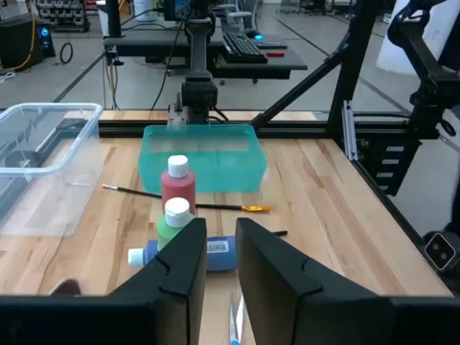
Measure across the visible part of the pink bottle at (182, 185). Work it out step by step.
True size ~ 4.5 cm
Edges: (162, 186), (194, 185)
Apparent size = sqrt((194 - 162)**2 + (186 - 185)**2) = 32 px
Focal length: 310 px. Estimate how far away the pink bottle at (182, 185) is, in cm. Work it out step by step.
Distance = focal length * true size / apparent size = 310 * 4.5 / 32 = 43.6 cm
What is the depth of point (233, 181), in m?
0.621
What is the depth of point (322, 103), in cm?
318.3
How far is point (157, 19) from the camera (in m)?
1.480
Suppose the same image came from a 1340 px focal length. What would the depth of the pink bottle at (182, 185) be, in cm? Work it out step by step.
Distance = focal length * true size / apparent size = 1340 * 4.5 / 32 = 188.4 cm
